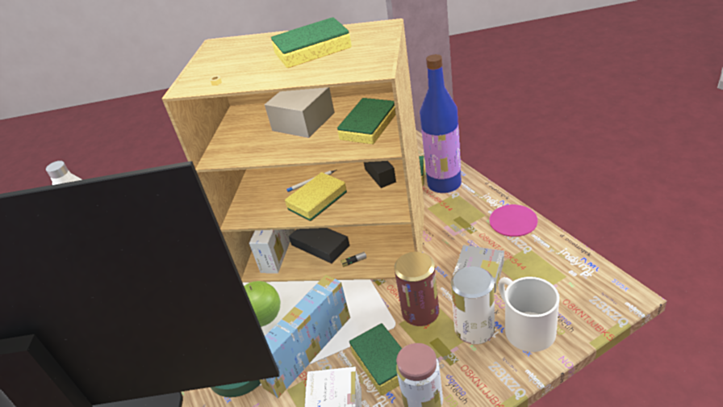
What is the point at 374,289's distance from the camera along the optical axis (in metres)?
1.08

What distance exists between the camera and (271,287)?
40.81 inches

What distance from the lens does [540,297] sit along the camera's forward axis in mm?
947

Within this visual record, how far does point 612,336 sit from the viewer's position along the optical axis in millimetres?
923

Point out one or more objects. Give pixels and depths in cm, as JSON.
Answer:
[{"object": "battery", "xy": [353, 259], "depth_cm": 112.2}, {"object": "jar", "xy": [419, 376], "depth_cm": 79.9}, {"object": "box", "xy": [306, 332], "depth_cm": 93.5}, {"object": "coaster", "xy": [513, 220], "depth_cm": 115.7}]

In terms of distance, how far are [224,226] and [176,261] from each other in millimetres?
391

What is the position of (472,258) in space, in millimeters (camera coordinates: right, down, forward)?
(204, 101, 1064)

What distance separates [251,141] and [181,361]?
1.302ft

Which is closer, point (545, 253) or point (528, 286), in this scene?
point (528, 286)

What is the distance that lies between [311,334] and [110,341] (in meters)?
0.32

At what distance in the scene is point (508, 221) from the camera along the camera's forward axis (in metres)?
1.16

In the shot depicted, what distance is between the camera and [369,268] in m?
1.11

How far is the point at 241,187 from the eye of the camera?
3.770 feet

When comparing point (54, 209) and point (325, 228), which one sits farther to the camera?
point (325, 228)

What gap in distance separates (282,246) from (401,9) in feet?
5.28

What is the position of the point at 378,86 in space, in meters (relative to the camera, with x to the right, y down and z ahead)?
(0.032, -0.214, 1.068)

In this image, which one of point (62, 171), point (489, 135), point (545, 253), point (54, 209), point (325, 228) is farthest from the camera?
point (489, 135)

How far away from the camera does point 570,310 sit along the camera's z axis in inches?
38.36
